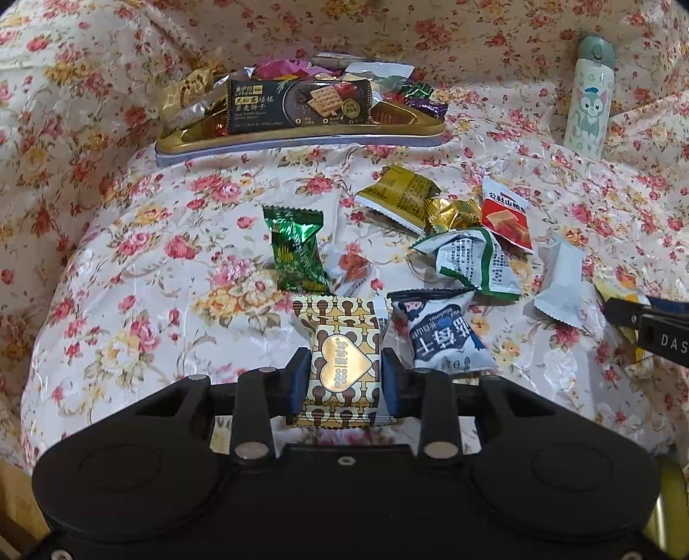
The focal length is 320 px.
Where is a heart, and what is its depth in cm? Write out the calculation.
Position in the image: (342, 340)
Endpoints: (320, 381), (355, 346)
Size in the image = sqrt((355 - 320)**2 + (381 - 346)**2) = 49 px
Real size ~ 2.3 cm
Depth = focal length * real size / size in the image = 320 * 2.3 / 49 = 15.0 cm
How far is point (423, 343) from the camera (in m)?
0.156
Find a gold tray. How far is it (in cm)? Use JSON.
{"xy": [302, 139], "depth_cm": 27.2}
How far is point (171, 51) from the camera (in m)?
0.295
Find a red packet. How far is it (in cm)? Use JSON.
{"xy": [504, 216], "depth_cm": 22.9}
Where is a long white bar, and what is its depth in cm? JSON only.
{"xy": [560, 284], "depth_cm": 18.3}
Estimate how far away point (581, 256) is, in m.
0.198
